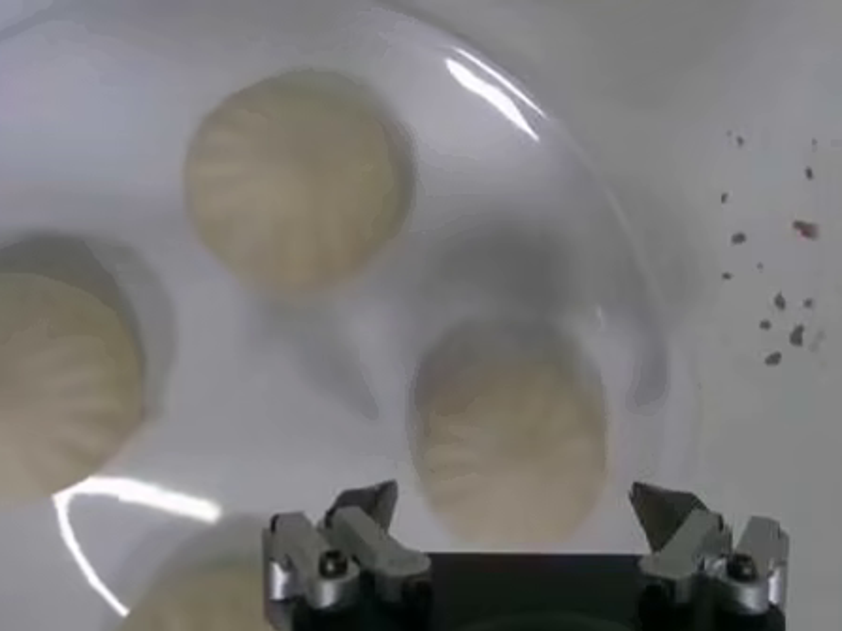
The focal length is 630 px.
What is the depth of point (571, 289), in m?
0.28
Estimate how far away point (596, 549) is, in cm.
28.3
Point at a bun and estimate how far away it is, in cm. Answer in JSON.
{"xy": [509, 432], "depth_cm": 24.4}
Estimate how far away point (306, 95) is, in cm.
23.8
